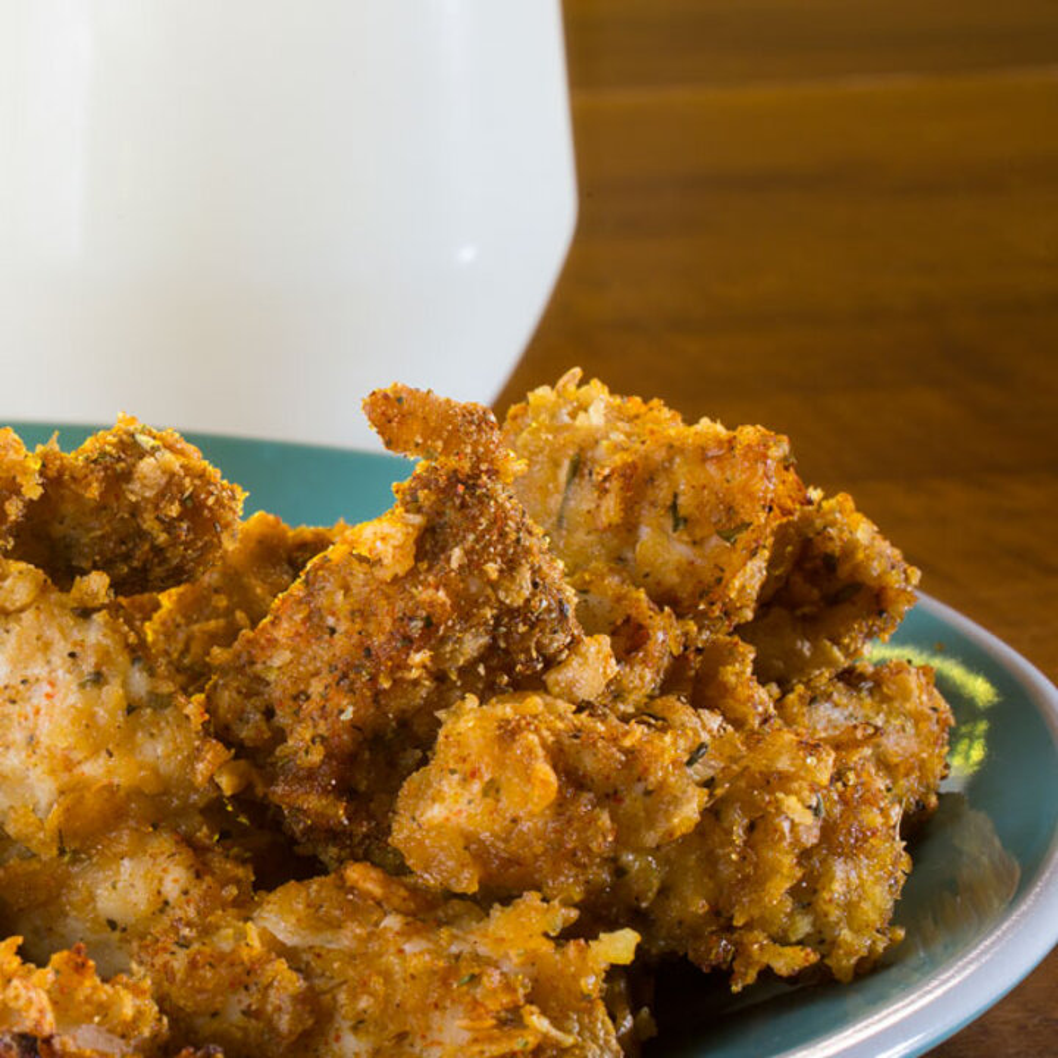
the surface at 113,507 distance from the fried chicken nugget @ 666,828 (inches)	2.8
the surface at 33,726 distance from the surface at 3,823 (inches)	0.4
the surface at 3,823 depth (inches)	11.5
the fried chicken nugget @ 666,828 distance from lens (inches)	11.7
